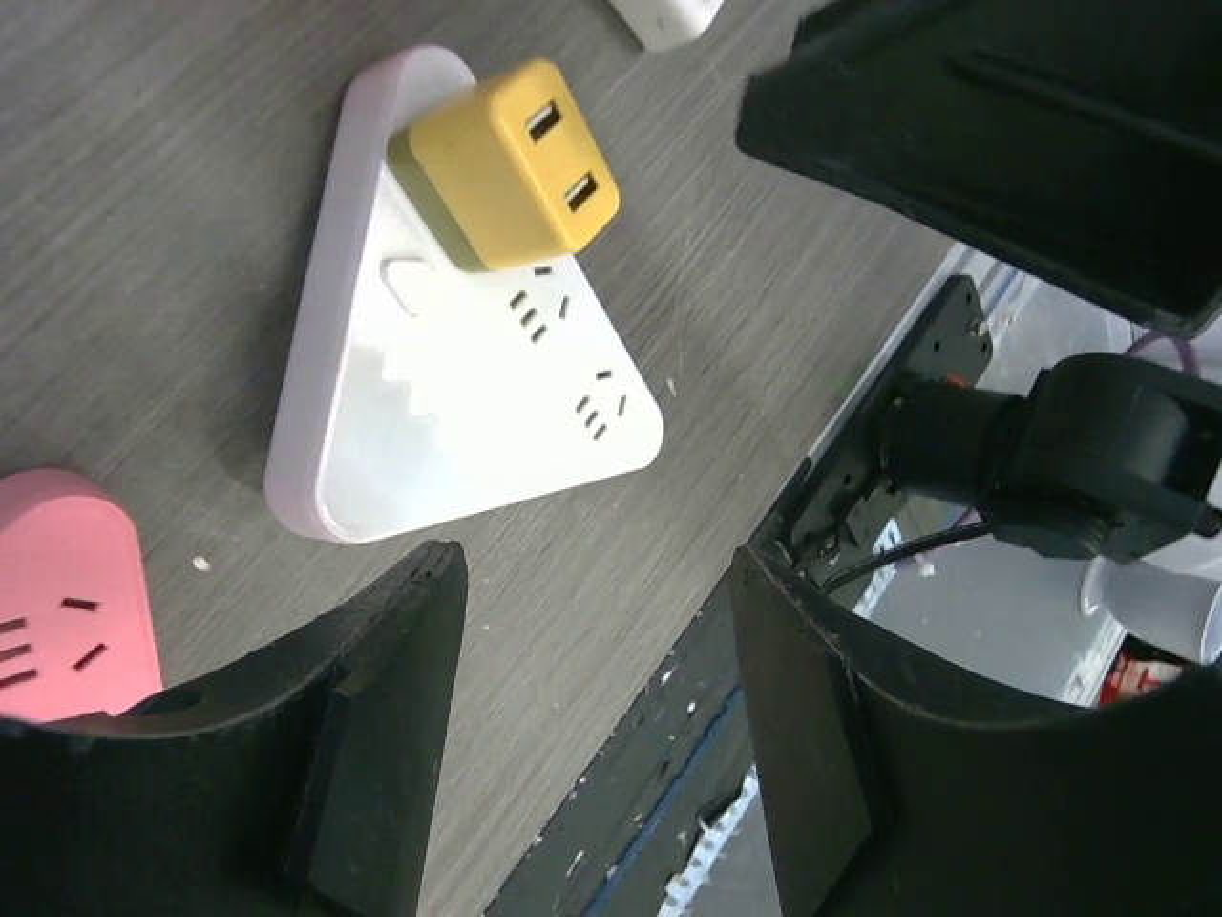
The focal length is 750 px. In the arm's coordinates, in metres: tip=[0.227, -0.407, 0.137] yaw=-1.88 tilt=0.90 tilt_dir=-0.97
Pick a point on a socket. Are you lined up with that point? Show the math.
Socket: at (440, 377)
Spot straight below the gripper: (432, 483)
Gap right in the image ≈ 0.004 m
Gap up in the image ≈ 0.029 m
Image right, in the arm's axes = (cos(yaw), sin(yaw)) = (cos(-1.88), sin(-1.88)) = (-0.304, -0.953)
Image up, in the arm's axes = (-sin(yaw), cos(yaw)) = (0.953, -0.304)
Move = gap right * image right + gap up * image up = 0.004 * (-0.304, -0.953) + 0.029 * (0.953, -0.304) = (0.026, -0.013) m
Target = tip + move = (0.227, -0.407) + (0.026, -0.013) = (0.253, -0.420) m
Length of the move = sqrt(0.026^2 + (-0.013)^2) = 0.029 m
Lined up (within 0.02 m)? 0.029 >= 0.02, so no
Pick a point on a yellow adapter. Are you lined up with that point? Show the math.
Yellow adapter: at (506, 153)
Spot straight below the gripper: (432, 483)
Gap right in the image ≈ 0.004 m
Gap up in the image ≈ 0.081 m
Image right, in the arm's axes = (cos(yaw), sin(yaw)) = (cos(-1.88), sin(-1.88)) = (-0.304, -0.953)
Image up, in the arm's axes = (-sin(yaw), cos(yaw)) = (0.953, -0.304)
Move = gap right * image right + gap up * image up = 0.004 * (-0.304, -0.953) + 0.081 * (0.953, -0.304) = (0.076, -0.028) m
Target = tip + move = (0.227, -0.407) + (0.076, -0.028) = (0.303, -0.435) m
Length of the move = sqrt(0.076^2 + (-0.028)^2) = 0.081 m
Lined up (within 0.02 m)? 0.081 >= 0.02, so no
